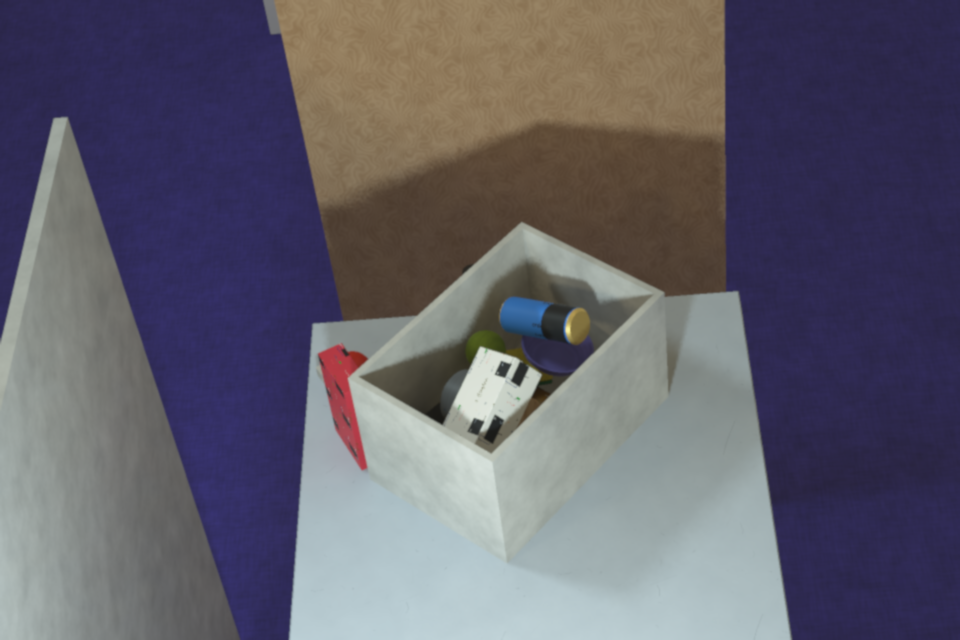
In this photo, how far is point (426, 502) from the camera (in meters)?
2.636

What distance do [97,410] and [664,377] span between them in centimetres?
83.0

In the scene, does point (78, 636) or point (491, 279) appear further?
point (491, 279)

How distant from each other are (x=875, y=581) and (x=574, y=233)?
98.4 cm

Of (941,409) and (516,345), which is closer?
(516,345)

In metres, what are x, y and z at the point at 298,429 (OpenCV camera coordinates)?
(-0.397, 0.239, 4.063)

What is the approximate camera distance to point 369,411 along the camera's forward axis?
8.458ft

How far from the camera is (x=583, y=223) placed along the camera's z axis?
322.0cm

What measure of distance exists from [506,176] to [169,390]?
1342 mm

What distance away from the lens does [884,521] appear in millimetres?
3734

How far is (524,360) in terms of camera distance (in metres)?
2.745

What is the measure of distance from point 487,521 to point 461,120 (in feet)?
2.596

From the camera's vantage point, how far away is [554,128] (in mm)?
3068

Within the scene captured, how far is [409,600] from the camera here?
8.387ft

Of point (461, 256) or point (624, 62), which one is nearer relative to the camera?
point (624, 62)

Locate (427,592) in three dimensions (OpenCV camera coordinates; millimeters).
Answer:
(-72, 376, 2563)

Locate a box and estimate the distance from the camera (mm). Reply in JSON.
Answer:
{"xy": [492, 399], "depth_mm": 2498}

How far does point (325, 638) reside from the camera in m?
2.526
